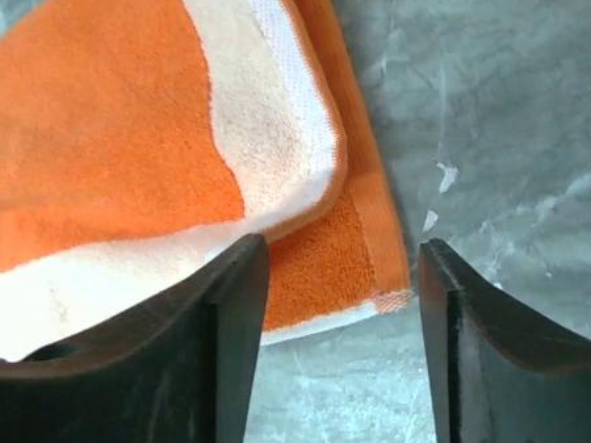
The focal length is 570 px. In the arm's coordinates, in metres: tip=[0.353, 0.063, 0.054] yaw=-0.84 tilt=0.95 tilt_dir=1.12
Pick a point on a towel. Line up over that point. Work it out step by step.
Towel: at (147, 130)
Where the gripper would land: (411, 234)
Offset right in the picture ≈ -0.107 m
Offset up in the picture ≈ 0.036 m
Picture right, in the arm's axes = (cos(yaw), sin(yaw)) = (cos(-0.84), sin(-0.84)) = (0.667, -0.745)
Picture up, in the arm's axes = (-sin(yaw), cos(yaw)) = (0.745, 0.667)
Move = offset right · picture right + offset up · picture up = -0.107 · (0.667, -0.745) + 0.036 · (0.745, 0.667) = (-0.045, 0.104) m
Goal = tip + move = (0.353, 0.063) + (-0.045, 0.104) = (0.308, 0.167) m
Length of the move = √((-0.045)² + 0.104²) = 0.113 m
Lined up to begin with (within 0.02 m)? 0.113 ≥ 0.02, so no
